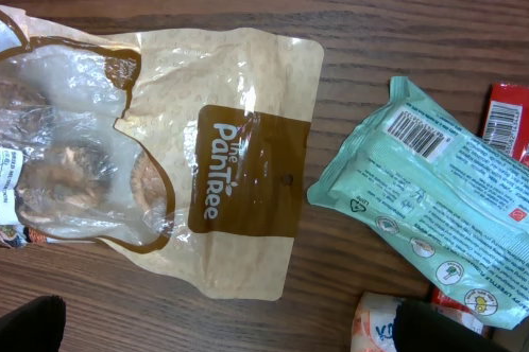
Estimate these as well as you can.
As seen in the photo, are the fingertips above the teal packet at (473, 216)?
No.
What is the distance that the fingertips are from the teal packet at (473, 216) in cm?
13.9 cm away.
